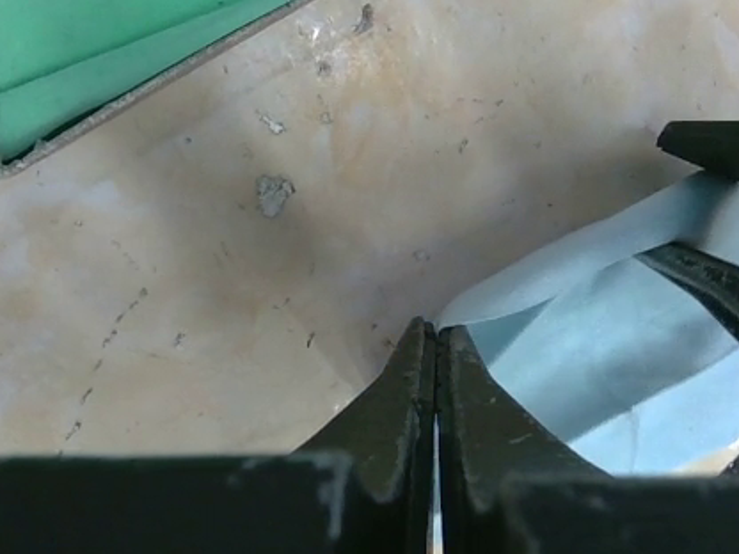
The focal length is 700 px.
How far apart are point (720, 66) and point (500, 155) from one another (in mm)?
83

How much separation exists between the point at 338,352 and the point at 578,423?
0.077 metres

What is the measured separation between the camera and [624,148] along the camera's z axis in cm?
18.7

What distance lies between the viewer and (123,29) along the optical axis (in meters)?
0.130

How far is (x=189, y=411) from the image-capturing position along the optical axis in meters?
0.152

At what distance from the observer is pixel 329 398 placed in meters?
0.165

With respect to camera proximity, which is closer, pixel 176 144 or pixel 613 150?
pixel 176 144

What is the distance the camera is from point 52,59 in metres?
0.126

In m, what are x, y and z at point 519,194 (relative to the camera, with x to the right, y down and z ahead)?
(0.039, -0.021, 0.176)

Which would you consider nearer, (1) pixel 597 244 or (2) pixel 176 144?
(2) pixel 176 144

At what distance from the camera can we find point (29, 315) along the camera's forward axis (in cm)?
13.6

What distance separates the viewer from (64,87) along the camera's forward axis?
121 millimetres

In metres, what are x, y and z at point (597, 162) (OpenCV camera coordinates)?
(0.062, -0.031, 0.184)

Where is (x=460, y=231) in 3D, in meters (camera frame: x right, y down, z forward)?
(0.023, -0.011, 0.171)

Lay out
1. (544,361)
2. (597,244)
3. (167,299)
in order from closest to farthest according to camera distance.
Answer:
1. (167,299)
2. (597,244)
3. (544,361)

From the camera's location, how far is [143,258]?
0.142 meters

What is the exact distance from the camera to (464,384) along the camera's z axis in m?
0.105

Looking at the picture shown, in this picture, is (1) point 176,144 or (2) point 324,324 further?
(2) point 324,324

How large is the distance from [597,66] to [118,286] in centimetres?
13.0

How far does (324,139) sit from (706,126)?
0.320ft

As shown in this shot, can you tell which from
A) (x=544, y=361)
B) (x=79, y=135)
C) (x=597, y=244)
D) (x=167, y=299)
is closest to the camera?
(x=79, y=135)

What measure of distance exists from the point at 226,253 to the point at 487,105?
7.2cm

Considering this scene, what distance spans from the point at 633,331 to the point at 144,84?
0.148 m
